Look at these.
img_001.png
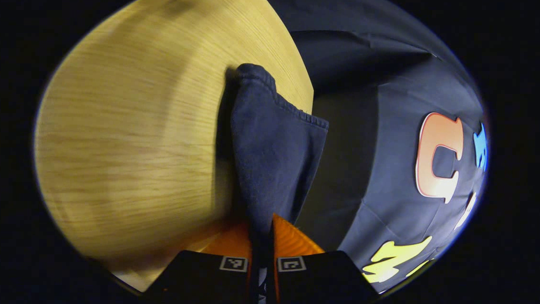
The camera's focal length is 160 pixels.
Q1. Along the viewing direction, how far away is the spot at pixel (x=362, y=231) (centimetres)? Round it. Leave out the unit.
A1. 30

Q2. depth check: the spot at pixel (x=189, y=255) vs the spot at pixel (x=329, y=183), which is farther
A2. spot at pixel (x=329, y=183)

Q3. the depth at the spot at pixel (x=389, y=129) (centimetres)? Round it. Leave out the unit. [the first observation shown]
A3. 28

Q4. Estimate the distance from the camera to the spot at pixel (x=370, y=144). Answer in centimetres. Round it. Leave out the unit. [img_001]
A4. 31

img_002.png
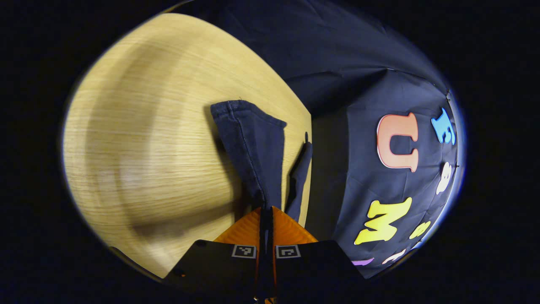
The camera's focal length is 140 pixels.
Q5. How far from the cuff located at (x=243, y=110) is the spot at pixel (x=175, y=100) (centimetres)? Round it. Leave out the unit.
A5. 7

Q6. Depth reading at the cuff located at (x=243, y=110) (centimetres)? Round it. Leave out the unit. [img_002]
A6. 14

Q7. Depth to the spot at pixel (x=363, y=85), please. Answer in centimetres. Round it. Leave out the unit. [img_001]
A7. 31

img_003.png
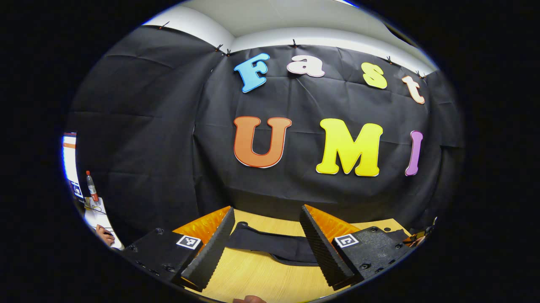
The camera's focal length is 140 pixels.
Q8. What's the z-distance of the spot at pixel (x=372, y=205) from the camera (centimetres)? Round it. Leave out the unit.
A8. 51

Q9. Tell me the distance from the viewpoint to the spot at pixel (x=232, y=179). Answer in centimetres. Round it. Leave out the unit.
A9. 72

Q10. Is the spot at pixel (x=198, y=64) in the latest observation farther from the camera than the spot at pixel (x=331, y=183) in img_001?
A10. yes

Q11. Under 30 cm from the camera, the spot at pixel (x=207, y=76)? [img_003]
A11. no

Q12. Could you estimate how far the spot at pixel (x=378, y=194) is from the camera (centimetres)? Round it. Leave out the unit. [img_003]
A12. 50

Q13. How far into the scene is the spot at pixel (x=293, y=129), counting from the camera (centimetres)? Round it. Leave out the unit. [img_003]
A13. 64

